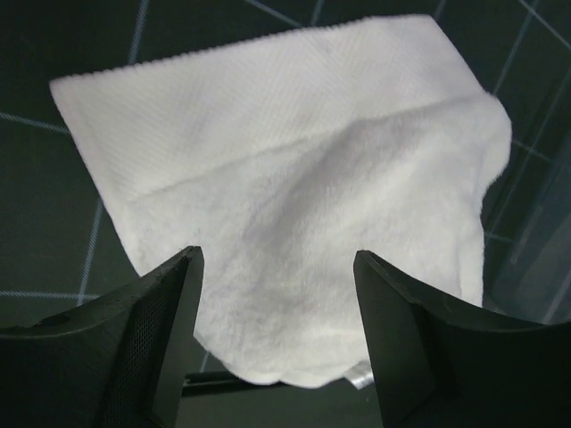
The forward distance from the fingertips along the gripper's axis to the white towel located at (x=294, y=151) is 0.118m.
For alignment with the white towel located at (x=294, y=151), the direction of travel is right.
